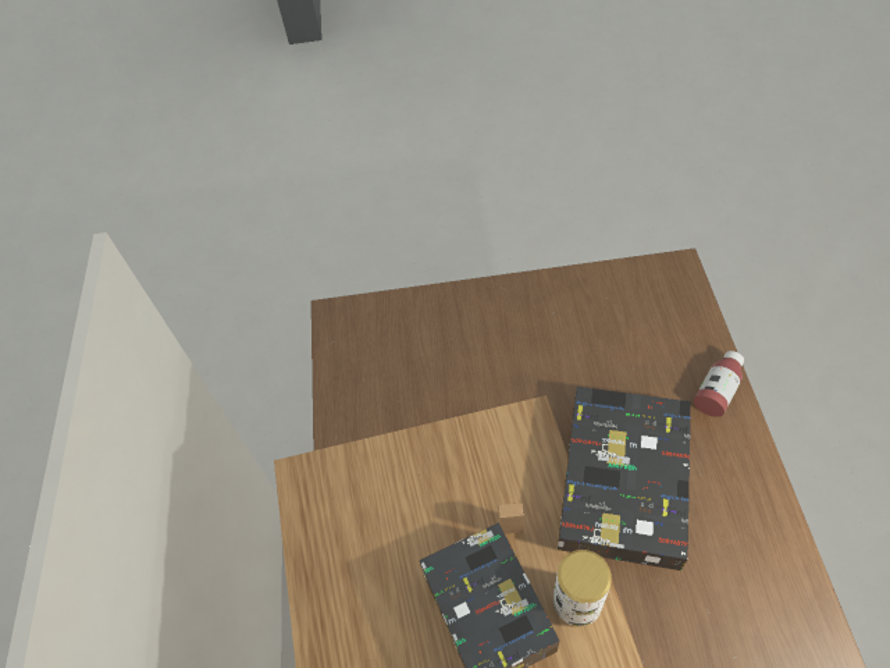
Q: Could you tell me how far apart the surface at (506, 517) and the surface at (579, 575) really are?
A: 6 inches
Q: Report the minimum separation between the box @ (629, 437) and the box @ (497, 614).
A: 3 inches
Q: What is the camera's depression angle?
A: 55°
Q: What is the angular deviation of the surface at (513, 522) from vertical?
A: 1°
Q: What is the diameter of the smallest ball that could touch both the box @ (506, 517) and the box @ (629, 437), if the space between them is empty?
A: 2 inches
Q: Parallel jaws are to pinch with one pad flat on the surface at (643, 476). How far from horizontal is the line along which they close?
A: 90°
